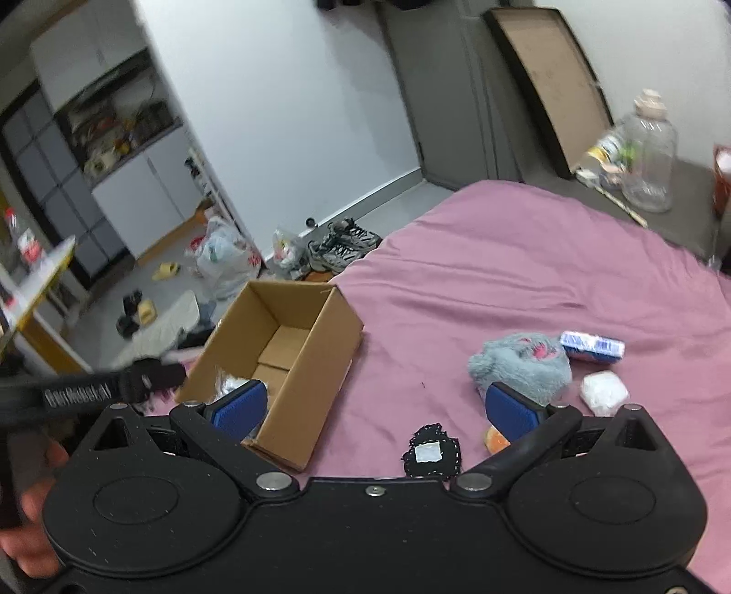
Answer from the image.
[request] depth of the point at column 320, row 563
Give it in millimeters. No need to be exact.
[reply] 38 millimetres
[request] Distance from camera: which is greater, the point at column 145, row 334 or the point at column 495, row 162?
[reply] the point at column 145, row 334
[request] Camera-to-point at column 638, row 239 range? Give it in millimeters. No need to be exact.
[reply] 395 millimetres
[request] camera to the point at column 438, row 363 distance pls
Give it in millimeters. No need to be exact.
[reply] 387 millimetres
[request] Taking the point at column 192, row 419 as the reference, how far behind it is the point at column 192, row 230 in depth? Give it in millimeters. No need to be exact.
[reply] 2105 millimetres
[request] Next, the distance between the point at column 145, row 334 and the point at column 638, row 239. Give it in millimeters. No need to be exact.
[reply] 1898 millimetres
